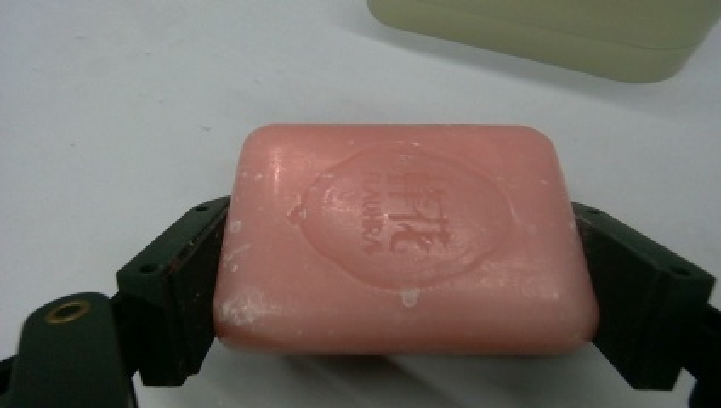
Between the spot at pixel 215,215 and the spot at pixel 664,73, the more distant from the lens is the spot at pixel 664,73.
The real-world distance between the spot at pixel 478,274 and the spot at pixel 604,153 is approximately 8.0 centimeters.
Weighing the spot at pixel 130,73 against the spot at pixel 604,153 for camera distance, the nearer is the spot at pixel 604,153.
